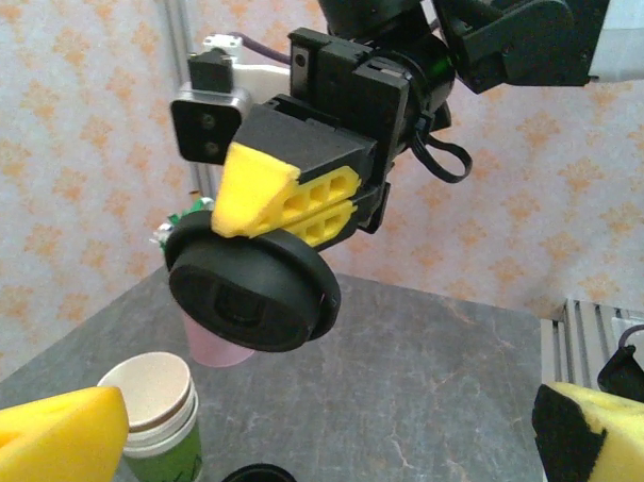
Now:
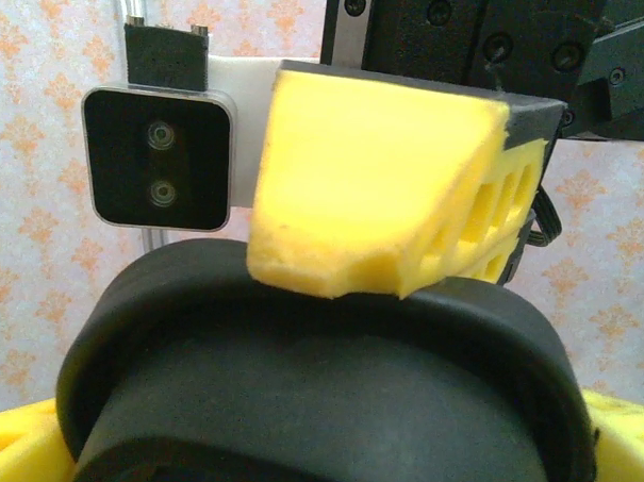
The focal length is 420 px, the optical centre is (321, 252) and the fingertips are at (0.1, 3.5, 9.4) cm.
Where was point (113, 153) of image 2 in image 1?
[187, 129]
